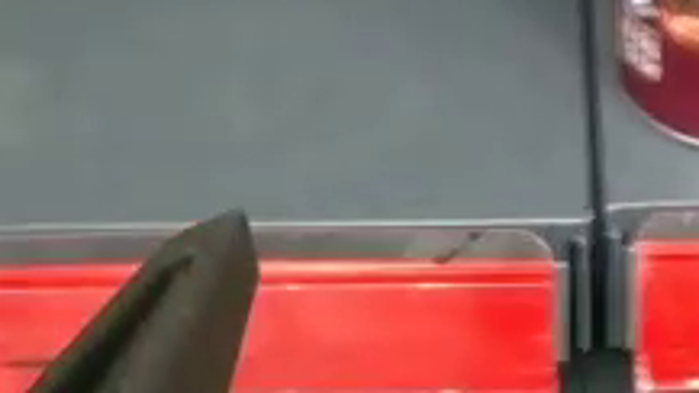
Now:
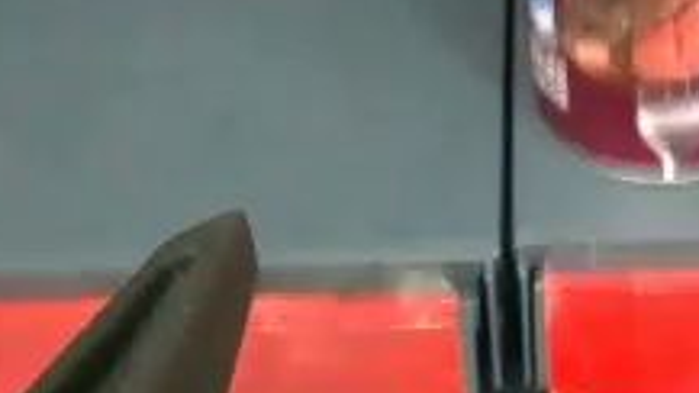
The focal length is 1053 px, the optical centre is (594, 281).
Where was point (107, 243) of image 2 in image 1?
[210, 208]
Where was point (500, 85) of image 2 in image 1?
[582, 61]
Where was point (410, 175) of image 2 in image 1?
[500, 145]
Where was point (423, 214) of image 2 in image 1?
[515, 182]
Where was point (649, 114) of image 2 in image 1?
out of view
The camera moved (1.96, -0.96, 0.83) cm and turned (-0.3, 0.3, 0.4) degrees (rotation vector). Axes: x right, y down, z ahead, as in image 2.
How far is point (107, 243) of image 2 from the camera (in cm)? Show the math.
Same point in image 1: (210, 208)
Lens distortion: small
Without the rotation = (210, 208) rotated by (0.3, -0.3, -0.4) degrees = (203, 205)
Shift in x = 203 - 107 = 96 px
Pixels from centre = 203 - 594 = -391 px
Depth = (focal length * move right - pixels from centre * move ahead) / shift = (1053 * 1.96 - (-391) * 0.83) / 96 = (2063.88 - (-324.53)) / 96 = 2388.41 / 96 = 24.9 cm
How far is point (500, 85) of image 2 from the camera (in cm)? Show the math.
Same point in image 1: (582, 61)
Lens distortion: small
Without the rotation = (582, 61) rotated by (0.3, -0.3, -0.4) degrees = (575, 55)
Shift in x = 575 - 500 = 75 px
Pixels from centre = 575 - 594 = -19 px
Depth = (focal length * move right - pixels from centre * move ahead) / shift = (1053 * 1.96 - (-19) * 0.83) / 75 = (2063.88 - (-15.77)) / 75 = 2079.65 / 75 = 27.7 cm
